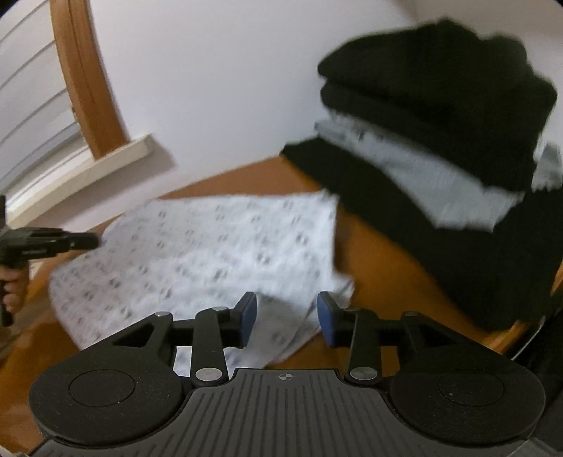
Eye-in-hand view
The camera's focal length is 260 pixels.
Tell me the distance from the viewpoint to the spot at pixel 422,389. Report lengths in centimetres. 4.7 cm
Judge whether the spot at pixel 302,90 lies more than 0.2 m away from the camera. Yes
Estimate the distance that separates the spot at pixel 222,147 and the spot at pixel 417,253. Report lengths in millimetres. 347 mm
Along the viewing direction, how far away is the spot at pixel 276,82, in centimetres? 37.7 cm
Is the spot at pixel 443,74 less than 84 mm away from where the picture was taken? No
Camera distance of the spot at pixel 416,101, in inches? 8.3 in
